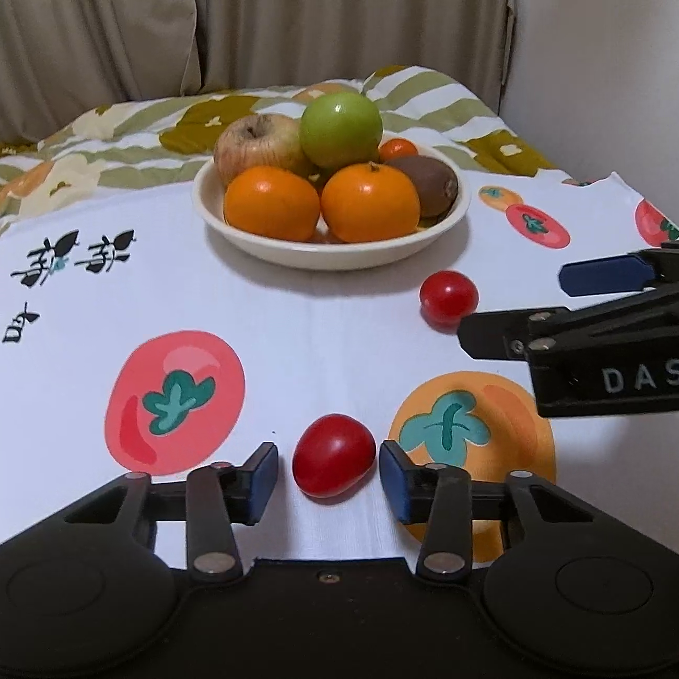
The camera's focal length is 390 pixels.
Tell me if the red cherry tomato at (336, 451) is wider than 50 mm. no
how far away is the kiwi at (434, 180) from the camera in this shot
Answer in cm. roughly 23.7 cm
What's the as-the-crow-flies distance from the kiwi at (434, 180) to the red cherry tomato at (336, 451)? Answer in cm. roughly 19.4 cm
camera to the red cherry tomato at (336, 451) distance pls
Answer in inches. roughly 5.7 in
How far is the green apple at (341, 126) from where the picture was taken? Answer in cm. roughly 20.8 cm
